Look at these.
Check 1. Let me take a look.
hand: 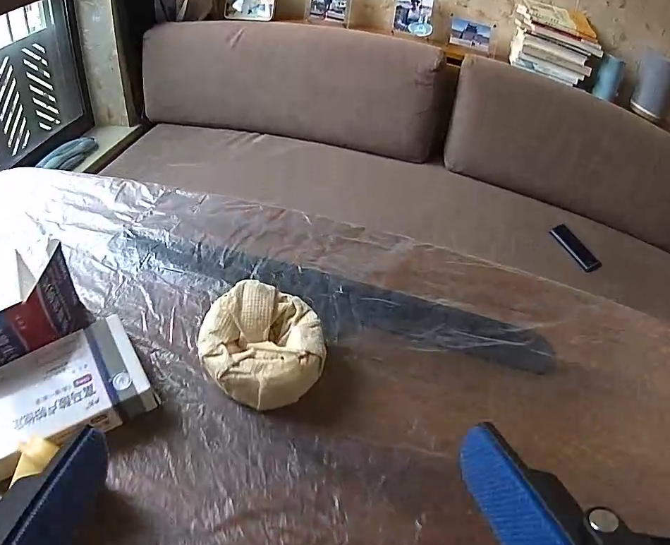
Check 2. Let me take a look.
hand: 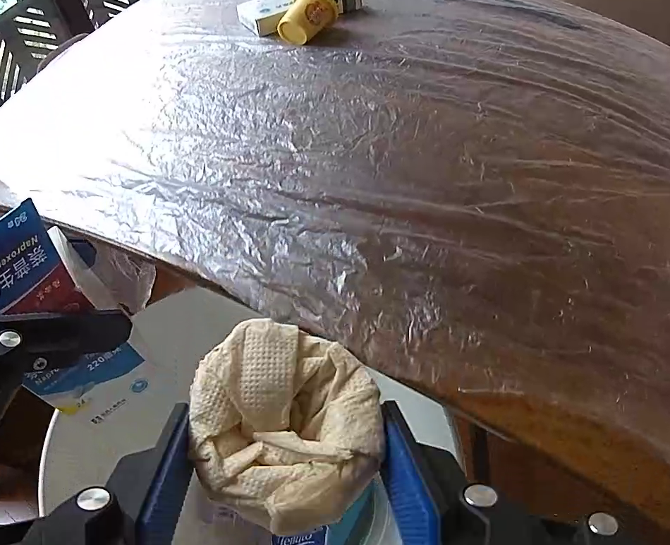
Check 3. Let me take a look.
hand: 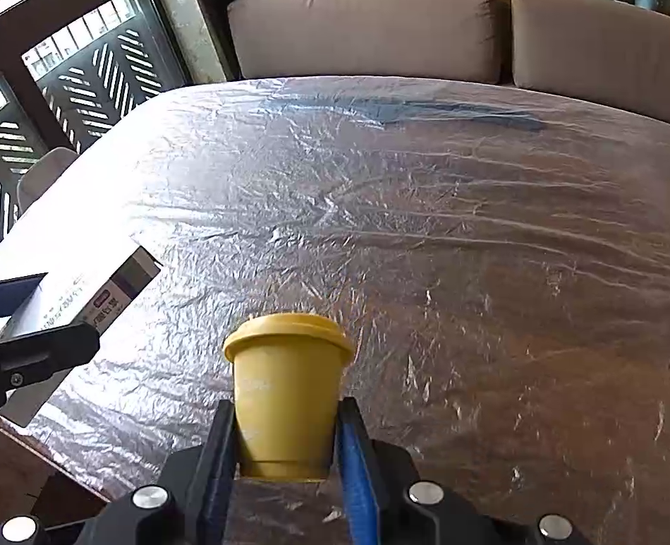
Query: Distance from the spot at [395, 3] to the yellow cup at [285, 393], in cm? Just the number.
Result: 138
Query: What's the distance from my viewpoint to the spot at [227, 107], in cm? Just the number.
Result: 43
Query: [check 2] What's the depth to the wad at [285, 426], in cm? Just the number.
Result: 10
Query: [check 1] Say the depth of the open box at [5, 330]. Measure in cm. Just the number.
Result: 15
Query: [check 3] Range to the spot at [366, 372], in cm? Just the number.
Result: 21
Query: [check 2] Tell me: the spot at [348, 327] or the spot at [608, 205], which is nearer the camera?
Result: spot at [348, 327]
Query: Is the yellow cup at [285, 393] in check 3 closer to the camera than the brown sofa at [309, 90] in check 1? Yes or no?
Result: Yes
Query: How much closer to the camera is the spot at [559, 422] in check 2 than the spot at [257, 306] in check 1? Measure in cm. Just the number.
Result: 6
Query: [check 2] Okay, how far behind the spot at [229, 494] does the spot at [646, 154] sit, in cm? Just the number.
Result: 12
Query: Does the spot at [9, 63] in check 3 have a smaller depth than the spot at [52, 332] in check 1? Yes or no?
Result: No
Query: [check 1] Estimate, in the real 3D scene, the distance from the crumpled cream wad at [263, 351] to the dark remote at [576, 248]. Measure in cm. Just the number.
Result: 110
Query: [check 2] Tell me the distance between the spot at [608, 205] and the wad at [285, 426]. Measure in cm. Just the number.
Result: 19
